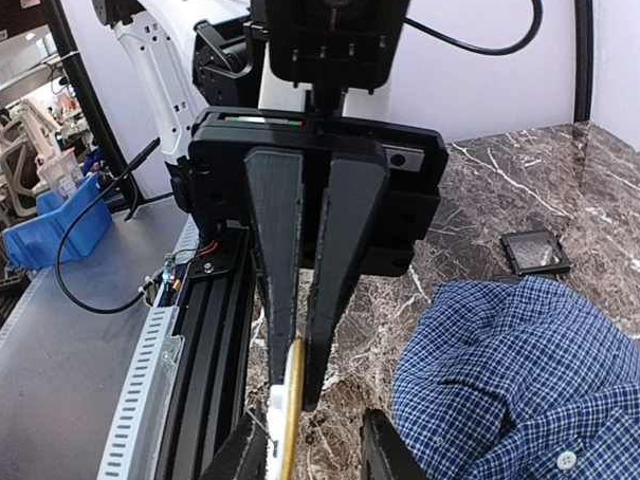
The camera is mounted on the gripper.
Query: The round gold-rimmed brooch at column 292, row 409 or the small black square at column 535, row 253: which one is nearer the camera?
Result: the round gold-rimmed brooch
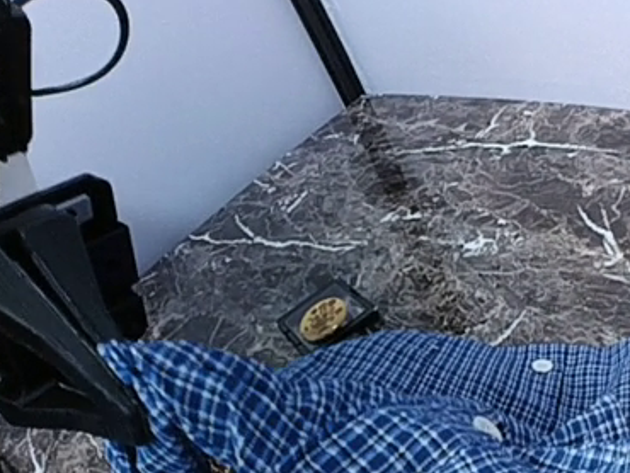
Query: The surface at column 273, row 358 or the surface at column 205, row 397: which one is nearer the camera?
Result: the surface at column 205, row 397
